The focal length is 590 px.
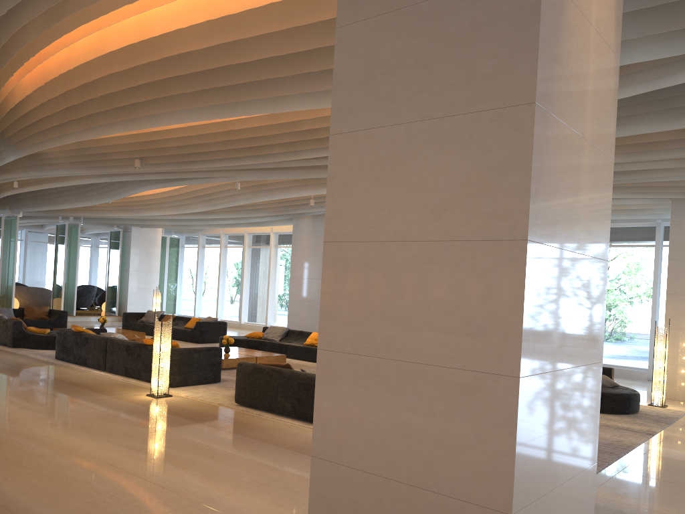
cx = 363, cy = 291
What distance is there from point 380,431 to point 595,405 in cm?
138

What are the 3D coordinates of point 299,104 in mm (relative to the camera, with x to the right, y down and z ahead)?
(-683, -1999, 6361)

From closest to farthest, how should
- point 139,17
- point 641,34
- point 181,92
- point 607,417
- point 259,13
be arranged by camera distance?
point 641,34, point 259,13, point 139,17, point 181,92, point 607,417

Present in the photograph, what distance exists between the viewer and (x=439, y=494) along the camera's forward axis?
9.60ft

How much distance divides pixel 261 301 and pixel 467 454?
743 inches

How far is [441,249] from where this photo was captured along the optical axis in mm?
2967

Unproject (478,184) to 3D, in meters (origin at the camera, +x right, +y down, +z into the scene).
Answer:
(0.56, -0.51, 2.85)

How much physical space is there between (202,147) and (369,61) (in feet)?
22.0

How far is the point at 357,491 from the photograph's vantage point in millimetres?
3242

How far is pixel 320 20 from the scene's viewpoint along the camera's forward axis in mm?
4943

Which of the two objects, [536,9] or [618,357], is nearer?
[536,9]

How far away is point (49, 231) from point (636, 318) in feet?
79.4

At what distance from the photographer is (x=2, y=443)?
18.1 feet

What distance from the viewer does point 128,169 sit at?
1053 cm

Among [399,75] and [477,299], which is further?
[399,75]

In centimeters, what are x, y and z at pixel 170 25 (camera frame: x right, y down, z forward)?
(-179, -248, 552)

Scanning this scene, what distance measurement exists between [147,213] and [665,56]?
51.9 ft

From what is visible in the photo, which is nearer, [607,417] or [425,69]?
[425,69]

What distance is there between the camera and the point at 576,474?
11.1 feet

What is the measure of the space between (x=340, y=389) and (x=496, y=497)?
40.6 inches

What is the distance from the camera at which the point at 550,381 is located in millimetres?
2995

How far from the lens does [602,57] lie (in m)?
3.40

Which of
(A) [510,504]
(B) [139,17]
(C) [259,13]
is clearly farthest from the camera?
(B) [139,17]
